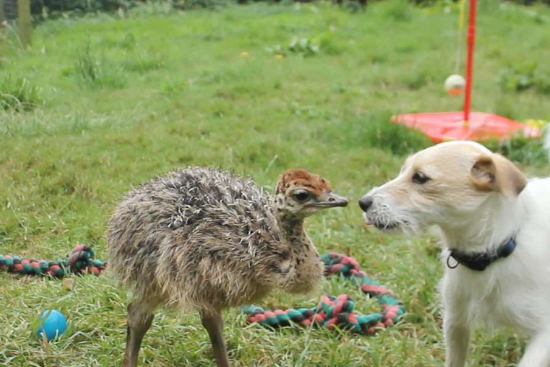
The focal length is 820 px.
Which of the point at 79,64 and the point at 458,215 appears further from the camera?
the point at 79,64

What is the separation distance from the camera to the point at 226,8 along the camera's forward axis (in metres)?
7.19

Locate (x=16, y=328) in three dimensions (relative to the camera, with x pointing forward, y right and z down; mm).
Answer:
(3541, -1108, 620)

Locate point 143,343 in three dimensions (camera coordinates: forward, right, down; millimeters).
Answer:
(3678, -585, 714)

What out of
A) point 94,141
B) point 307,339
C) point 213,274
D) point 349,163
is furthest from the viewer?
point 349,163

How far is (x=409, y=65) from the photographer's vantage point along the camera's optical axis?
33.2 ft

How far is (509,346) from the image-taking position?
4.12 meters

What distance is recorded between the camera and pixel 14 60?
450 centimetres

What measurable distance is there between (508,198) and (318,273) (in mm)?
810

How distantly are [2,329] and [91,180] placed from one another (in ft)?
4.44

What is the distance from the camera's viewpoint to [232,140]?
601cm

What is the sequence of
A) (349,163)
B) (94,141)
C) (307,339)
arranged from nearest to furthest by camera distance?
(307,339), (94,141), (349,163)

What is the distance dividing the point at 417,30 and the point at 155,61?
23.5ft

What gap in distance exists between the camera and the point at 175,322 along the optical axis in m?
3.90

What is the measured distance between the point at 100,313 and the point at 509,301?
6.00ft

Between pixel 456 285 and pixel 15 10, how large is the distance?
9.54 ft

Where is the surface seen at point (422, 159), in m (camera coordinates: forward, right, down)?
(3.24, 0.59, -0.10)

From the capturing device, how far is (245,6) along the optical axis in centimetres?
767

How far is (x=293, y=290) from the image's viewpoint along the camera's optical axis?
309 centimetres

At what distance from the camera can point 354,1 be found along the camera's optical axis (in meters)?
14.3

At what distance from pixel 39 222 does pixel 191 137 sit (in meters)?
1.63

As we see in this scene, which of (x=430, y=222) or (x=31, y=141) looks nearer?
(x=430, y=222)

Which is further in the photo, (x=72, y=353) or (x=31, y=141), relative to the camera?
(x=31, y=141)
